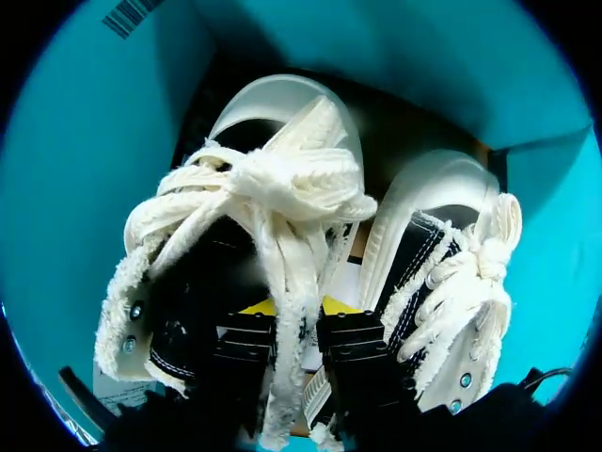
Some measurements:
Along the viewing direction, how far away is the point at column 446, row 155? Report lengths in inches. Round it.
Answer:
4
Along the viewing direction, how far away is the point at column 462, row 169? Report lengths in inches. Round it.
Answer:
3
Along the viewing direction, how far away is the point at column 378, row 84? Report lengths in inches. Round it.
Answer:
5
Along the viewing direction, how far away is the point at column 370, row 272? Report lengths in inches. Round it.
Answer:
5
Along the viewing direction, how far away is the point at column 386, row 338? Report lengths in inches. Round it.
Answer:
3
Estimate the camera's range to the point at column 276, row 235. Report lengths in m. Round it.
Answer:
0.06
